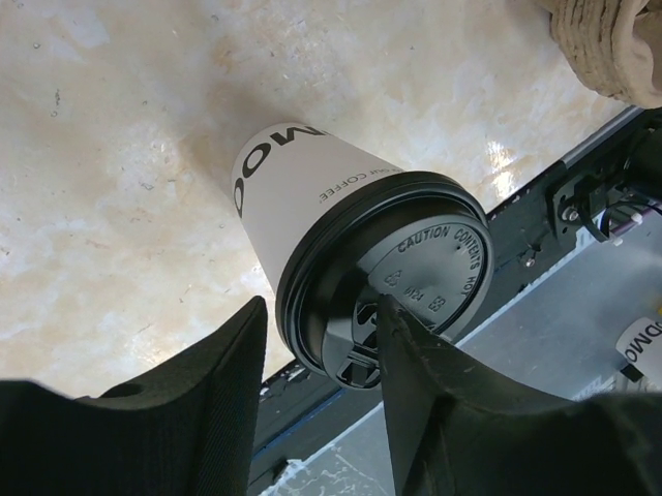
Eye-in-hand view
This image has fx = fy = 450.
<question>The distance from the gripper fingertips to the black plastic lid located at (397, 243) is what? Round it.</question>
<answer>0.03 m</answer>
